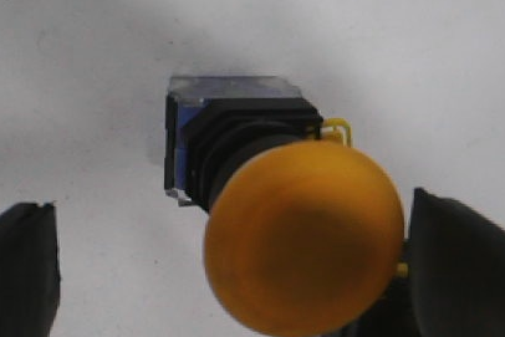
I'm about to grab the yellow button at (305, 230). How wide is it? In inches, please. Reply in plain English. Edge to edge, the yellow button at (305, 230) spans 1.4 inches.
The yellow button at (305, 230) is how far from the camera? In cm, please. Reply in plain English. The yellow button at (305, 230) appears at a camera distance of 10.8 centimetres.
